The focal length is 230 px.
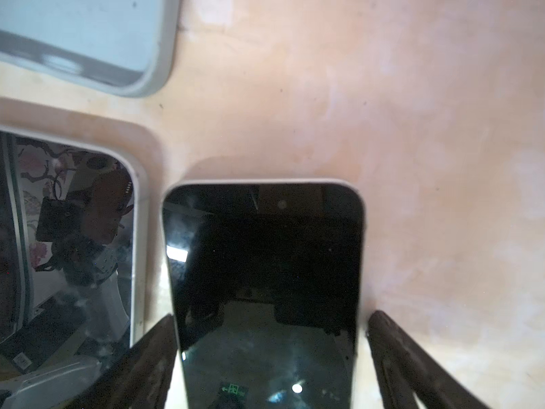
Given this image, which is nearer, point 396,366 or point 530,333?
point 396,366

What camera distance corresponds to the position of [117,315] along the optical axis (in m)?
0.092

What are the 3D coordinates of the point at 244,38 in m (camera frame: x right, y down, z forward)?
(-0.009, -0.051, 0.073)

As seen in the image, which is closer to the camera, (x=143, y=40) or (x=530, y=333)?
(x=143, y=40)

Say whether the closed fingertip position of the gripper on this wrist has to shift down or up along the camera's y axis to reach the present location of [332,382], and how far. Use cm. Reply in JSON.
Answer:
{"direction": "down", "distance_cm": 2.2}

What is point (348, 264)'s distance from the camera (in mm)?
82

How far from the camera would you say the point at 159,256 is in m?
0.095

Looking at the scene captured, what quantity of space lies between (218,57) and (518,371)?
17.2cm

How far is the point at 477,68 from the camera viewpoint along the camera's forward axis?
0.074m

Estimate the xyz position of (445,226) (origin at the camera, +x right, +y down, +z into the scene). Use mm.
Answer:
(66, 8, 88)

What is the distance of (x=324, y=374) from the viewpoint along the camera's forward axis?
3.77 inches

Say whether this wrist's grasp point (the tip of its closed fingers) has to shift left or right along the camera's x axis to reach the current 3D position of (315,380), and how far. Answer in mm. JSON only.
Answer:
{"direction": "right", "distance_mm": 19}

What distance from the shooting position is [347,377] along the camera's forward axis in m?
0.096

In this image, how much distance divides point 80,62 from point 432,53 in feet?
0.385

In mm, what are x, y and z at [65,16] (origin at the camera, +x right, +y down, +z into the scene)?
(-67, -57, 71)

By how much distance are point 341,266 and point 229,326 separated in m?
0.048

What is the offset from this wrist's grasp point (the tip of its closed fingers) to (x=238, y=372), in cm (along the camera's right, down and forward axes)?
(-1.3, 1.8, 0.1)

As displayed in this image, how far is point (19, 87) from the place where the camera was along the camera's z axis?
0.079 m

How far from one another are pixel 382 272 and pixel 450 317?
0.116 ft

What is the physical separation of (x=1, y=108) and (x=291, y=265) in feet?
0.386

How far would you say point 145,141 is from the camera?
83 millimetres

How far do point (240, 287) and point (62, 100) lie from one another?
0.295 ft

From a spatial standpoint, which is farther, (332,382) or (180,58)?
(332,382)

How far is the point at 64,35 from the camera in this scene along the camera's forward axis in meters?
0.073

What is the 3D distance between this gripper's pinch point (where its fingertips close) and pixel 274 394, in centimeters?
2.9
